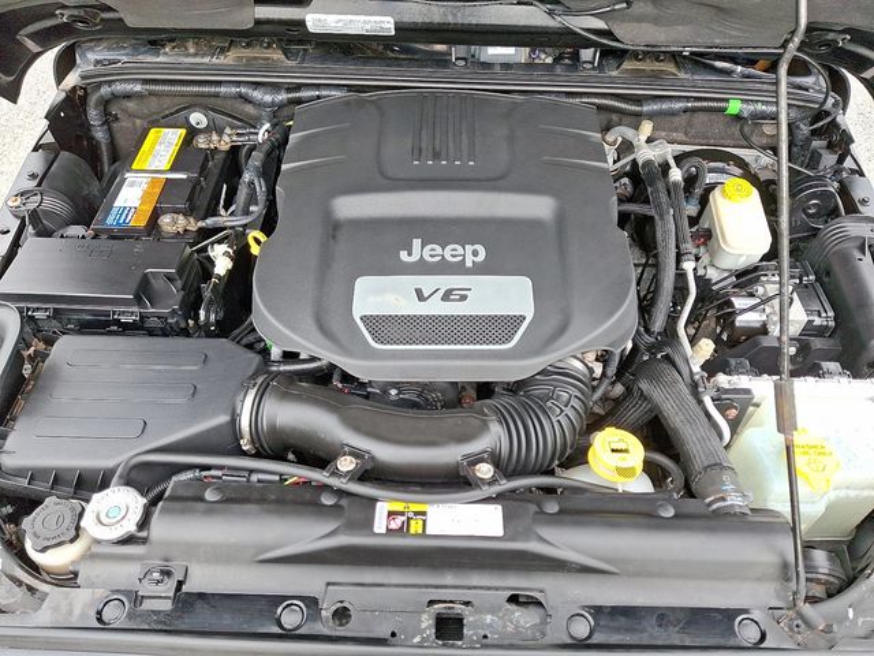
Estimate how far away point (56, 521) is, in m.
0.71
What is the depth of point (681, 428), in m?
0.79
